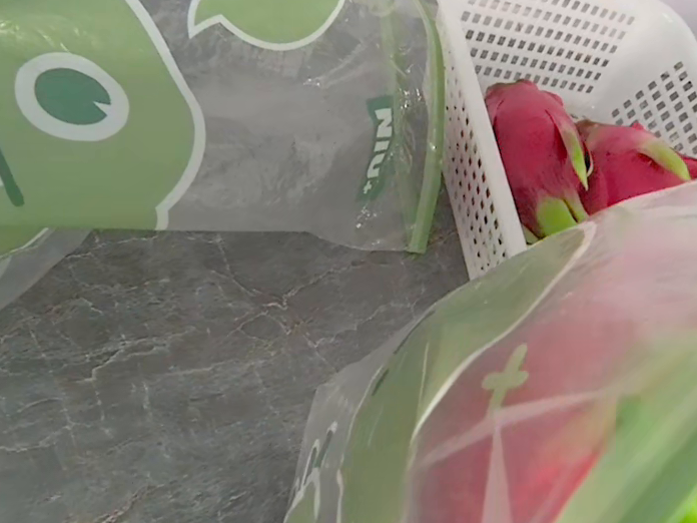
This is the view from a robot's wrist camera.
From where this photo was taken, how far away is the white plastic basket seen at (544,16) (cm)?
53cm

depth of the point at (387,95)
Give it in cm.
42cm

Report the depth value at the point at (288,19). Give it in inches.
15in

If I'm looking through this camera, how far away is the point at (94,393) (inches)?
15in

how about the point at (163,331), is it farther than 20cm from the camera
yes

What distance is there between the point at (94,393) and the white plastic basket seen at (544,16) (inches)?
16in

